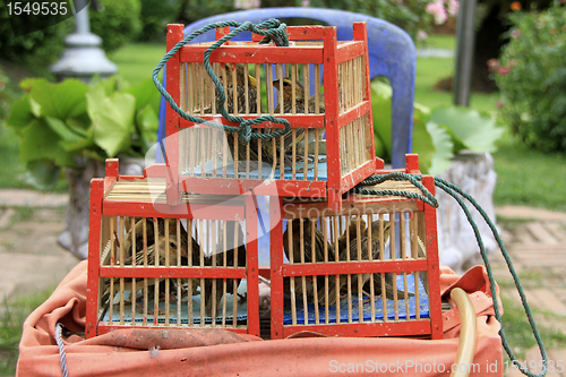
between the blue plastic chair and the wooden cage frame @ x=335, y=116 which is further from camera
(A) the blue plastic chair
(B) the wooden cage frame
A
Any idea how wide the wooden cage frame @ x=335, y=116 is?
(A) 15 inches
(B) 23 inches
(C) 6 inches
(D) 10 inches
D
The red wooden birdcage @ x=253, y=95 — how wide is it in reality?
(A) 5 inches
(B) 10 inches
B
